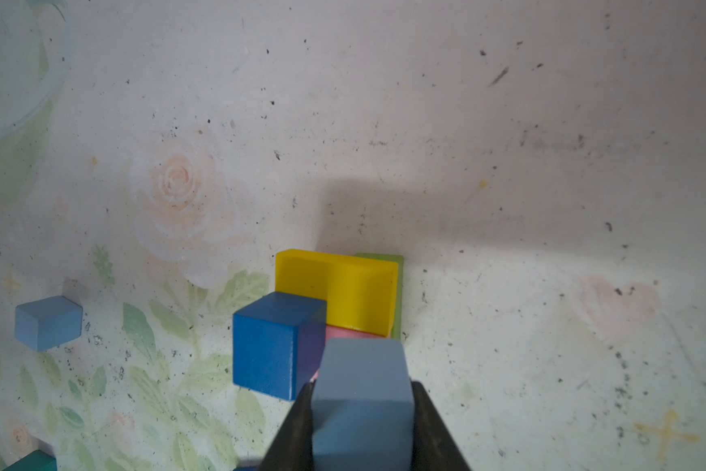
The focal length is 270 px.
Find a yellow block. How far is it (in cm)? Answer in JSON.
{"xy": [355, 282], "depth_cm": 12.6}
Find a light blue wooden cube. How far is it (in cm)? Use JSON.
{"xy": [363, 407], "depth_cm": 7.8}
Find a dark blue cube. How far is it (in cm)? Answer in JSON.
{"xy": [279, 327], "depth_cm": 10.5}
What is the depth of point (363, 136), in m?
0.162
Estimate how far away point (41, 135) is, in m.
0.238
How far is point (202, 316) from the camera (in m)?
0.213
